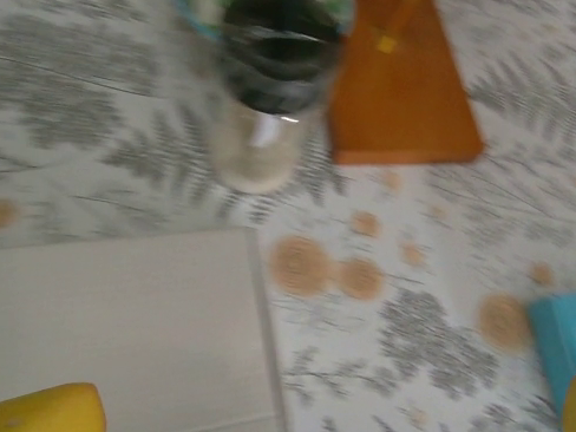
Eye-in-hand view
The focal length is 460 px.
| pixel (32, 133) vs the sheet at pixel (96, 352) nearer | the sheet at pixel (96, 352) |
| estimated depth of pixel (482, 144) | 342 millimetres |
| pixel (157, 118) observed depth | 317 millimetres |
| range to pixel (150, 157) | 304 millimetres |
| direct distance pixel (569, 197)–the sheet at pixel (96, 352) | 360 millimetres |
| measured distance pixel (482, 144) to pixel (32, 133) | 308 millimetres |
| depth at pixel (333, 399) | 260 millimetres |
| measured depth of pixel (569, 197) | 361 millimetres |
